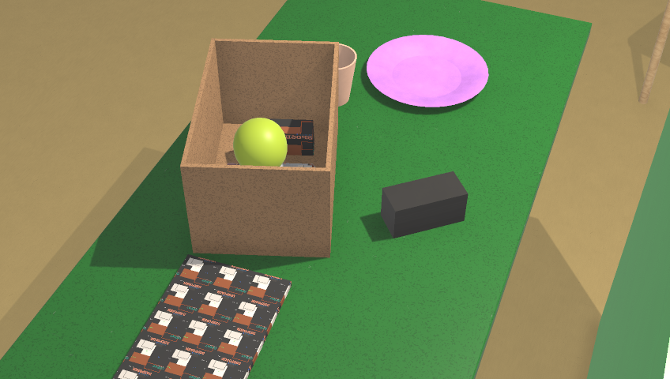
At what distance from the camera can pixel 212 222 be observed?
1287 mm

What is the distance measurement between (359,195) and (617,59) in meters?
2.024

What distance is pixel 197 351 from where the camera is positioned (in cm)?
119.3

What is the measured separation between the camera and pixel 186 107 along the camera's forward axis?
2952 millimetres

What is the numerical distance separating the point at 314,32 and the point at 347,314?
0.686 metres

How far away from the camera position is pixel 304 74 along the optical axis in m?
1.466

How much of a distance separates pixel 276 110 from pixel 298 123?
3.95 inches

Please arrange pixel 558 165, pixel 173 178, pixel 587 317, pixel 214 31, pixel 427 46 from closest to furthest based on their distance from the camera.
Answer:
pixel 173 178 → pixel 427 46 → pixel 587 317 → pixel 558 165 → pixel 214 31

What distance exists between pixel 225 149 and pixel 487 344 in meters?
1.060

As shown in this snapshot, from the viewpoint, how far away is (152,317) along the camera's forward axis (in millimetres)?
1233

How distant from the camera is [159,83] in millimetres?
3045

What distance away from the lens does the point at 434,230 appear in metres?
1.369

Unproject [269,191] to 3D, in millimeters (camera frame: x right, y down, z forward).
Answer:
(-90, 3, 1241)

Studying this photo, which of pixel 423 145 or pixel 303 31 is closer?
pixel 423 145

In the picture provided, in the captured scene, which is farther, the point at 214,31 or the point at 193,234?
the point at 214,31

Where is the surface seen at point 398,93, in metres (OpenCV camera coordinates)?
(0.111, -0.167, 1.592)

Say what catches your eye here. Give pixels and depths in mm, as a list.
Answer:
- plate (427, 70): 1653 mm

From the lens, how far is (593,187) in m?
2.690
